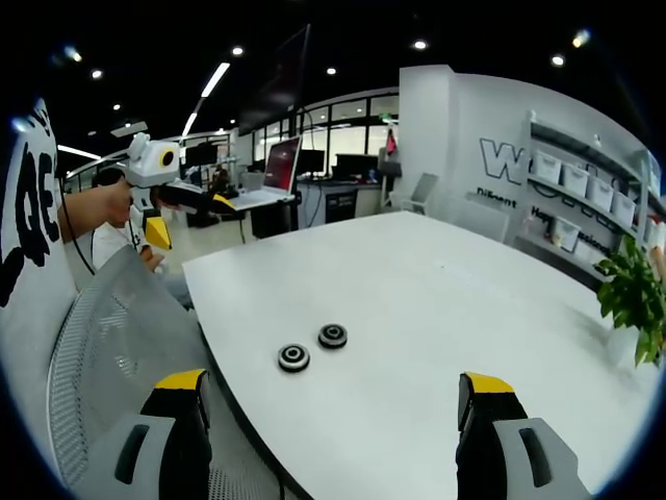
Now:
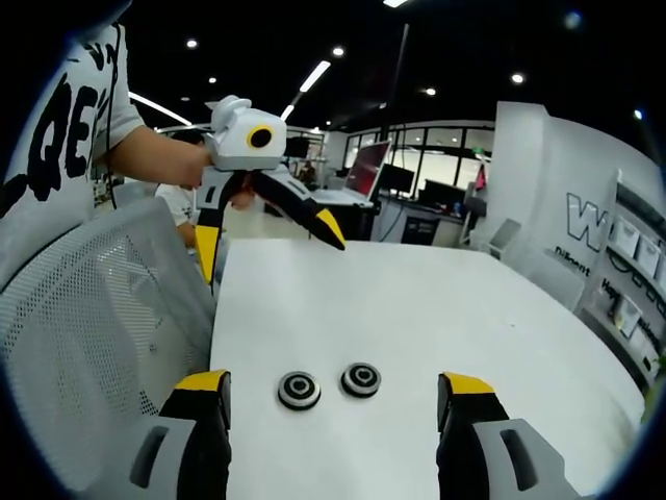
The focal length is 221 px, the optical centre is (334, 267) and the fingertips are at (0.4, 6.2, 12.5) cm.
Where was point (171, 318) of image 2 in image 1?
[168, 346]
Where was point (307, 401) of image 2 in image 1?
[301, 362]
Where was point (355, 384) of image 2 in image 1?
[329, 339]
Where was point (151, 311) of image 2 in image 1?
[155, 346]
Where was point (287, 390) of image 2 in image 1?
[285, 358]
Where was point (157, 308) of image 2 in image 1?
[158, 342]
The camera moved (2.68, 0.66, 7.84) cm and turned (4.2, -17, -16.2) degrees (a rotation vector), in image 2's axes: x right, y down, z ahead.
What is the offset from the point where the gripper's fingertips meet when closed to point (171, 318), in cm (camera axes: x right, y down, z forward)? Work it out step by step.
Same point in image 1: (168, 346)
Lens distortion: too large to triangulate
Estimated depth ≈ 20.4 cm
Right of the camera ≈ -19.3 cm
Down from the camera ≈ 6.0 cm
From the fingertips = (right, down, depth) - fingertips = (-19.3, 6.0, 20.4) - (0.4, 6.2, 12.5) = (-19.7, -0.2, 7.9) cm
Between the fingers? no
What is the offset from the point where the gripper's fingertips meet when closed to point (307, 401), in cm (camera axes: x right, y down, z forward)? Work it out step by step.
Same point in image 1: (301, 362)
Lens distortion: noticeable, but triangulation still works here
With the camera's turn undone = (301, 362) rotated by (-4.2, 17, 16.2) degrees = (338, 376)
Shift in x = 338 - 307 = 31 px
Pixels from centre = 338 - 334 = 4 px
Depth = (focal length × move right - pixels from centre × move ahead) / shift = (221 × 2.68 - 4 × 7.84) / 31 = (592.28 - 31.36) / 31 = 560.92 / 31 = 18.1 cm
Right of the camera ≈ -2.5 cm
Down from the camera ≈ 12.7 cm
From the fingertips = (right, down, depth) - fingertips = (-2.5, 12.7, 18.1) - (0.4, 6.2, 12.5) = (-2.9, 6.5, 5.6) cm
Between the fingers? no
